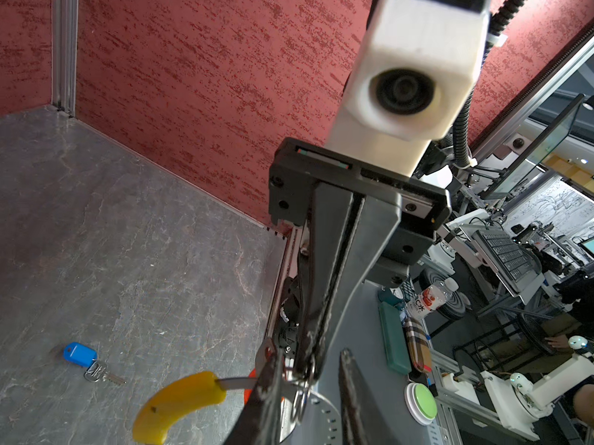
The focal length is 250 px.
What distance is there between the surface at [422, 71] and the surface at [293, 29]?
(1) 1.139 metres
(2) 0.632 metres
(2) 0.632 metres

What distance is there between the surface at [143, 132] and the surface at [180, 277]?
(1) 0.463 metres
(2) 0.783 metres
(1) 0.463 metres

What distance is there between the surface at [63, 180] and the surface at [17, 220]?
(1) 0.123 metres
(2) 0.027 metres
(3) 0.058 metres
(1) 0.123 metres

Which one is deeper in the image, the surface at [180, 277] or the surface at [411, 203]?
(1) the surface at [411, 203]
(2) the surface at [180, 277]
(2) the surface at [180, 277]

The surface at [17, 220] is how far from the camera?
(1) 0.314 metres
(2) 0.712 metres
(3) 0.473 metres
(3) 0.473 metres

